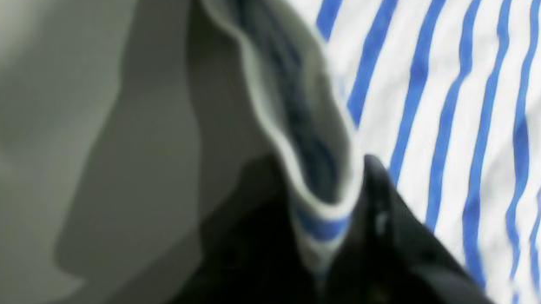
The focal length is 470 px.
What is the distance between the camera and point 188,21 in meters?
0.12

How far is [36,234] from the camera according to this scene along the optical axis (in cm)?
10.3

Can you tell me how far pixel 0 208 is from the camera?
0.10m

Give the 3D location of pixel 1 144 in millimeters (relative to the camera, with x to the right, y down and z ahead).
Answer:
(-54, -1, 103)

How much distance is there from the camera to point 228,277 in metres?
0.08

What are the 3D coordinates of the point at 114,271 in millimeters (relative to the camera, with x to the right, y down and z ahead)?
(-34, 27, 107)

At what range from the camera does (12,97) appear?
10.5cm

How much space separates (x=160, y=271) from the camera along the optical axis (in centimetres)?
11.1

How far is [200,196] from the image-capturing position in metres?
0.12

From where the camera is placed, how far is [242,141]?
122 mm

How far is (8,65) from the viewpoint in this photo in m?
0.10

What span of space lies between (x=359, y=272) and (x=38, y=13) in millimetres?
86

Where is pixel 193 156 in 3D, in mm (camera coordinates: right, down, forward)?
(-18, 1, 118)

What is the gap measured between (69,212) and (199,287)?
0.147 feet
